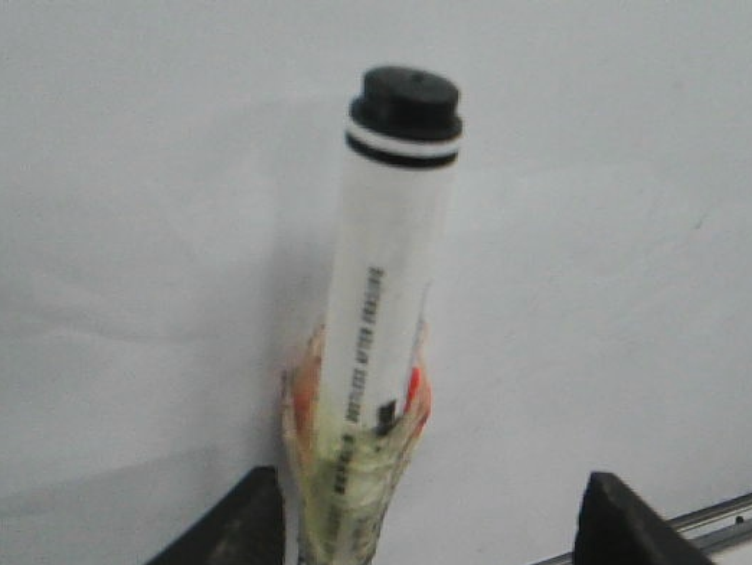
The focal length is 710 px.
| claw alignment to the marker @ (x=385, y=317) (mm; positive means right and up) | -7, +34 |
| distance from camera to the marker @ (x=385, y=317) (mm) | 108 |
